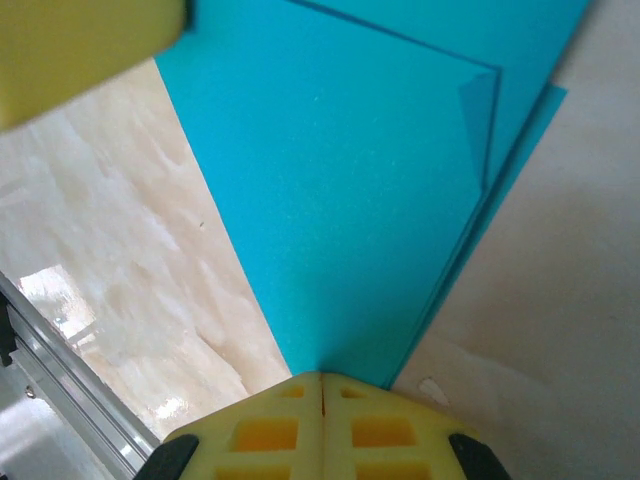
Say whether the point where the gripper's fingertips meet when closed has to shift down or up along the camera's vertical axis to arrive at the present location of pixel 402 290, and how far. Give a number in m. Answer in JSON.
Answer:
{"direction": "up", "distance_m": 0.027}

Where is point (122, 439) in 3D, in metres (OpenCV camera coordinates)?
(-0.103, 0.102, 0.203)

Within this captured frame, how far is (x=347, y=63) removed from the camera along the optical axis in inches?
2.43

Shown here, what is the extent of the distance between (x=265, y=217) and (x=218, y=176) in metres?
0.016

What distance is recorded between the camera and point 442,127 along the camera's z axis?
0.186ft

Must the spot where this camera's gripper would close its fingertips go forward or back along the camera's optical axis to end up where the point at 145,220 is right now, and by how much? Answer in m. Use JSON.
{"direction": "forward", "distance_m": 0.022}

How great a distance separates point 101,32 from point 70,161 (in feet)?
0.267

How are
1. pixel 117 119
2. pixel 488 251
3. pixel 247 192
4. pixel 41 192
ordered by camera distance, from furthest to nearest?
pixel 41 192 → pixel 117 119 → pixel 247 192 → pixel 488 251

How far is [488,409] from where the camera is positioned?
7.0 cm

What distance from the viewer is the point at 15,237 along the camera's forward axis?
7.49 inches

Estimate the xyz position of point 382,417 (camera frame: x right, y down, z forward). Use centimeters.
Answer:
(1.1, 3.1, 7.1)

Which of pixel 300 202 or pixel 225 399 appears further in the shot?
pixel 225 399

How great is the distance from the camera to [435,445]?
6.1 centimetres

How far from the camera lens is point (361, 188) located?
6.8 centimetres

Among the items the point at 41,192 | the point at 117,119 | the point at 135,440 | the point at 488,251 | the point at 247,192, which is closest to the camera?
the point at 488,251

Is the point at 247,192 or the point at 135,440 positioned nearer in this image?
the point at 247,192

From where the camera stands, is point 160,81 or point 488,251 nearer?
point 488,251

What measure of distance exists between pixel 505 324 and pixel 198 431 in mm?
53

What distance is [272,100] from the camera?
0.238 ft

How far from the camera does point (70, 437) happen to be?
261 millimetres

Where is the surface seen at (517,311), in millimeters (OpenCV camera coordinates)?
(31, 10, 61)

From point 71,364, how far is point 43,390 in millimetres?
76

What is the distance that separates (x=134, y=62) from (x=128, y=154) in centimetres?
4.3

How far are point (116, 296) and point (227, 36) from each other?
10.9 centimetres

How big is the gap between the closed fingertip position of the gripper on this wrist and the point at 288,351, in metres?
0.013

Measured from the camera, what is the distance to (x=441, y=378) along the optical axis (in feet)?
0.241

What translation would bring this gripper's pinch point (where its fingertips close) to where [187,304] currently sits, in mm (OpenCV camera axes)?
(-40, -17, 24)
